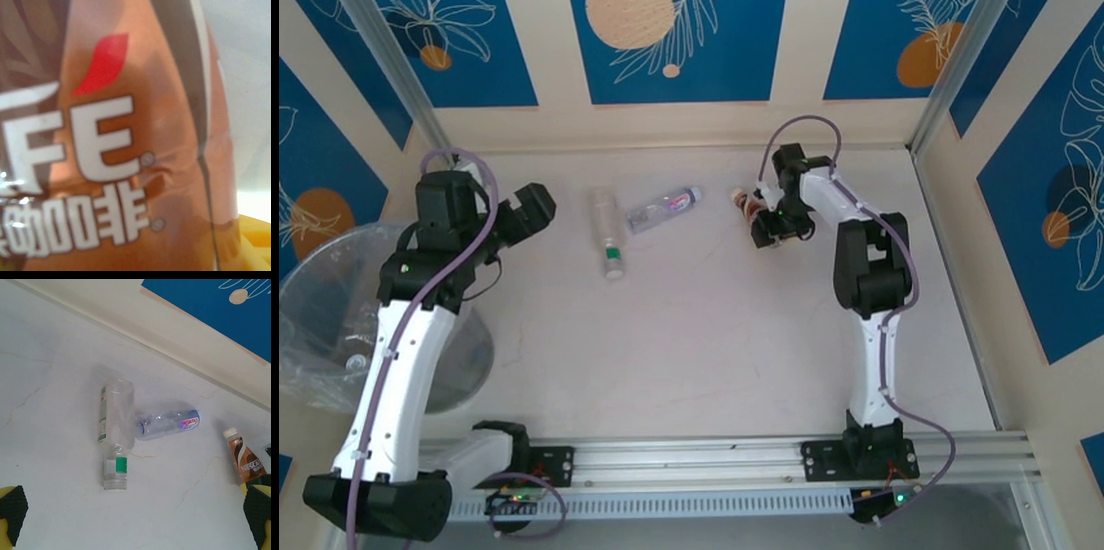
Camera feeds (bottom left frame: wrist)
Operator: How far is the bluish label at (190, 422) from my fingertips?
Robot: around 41.8 centimetres
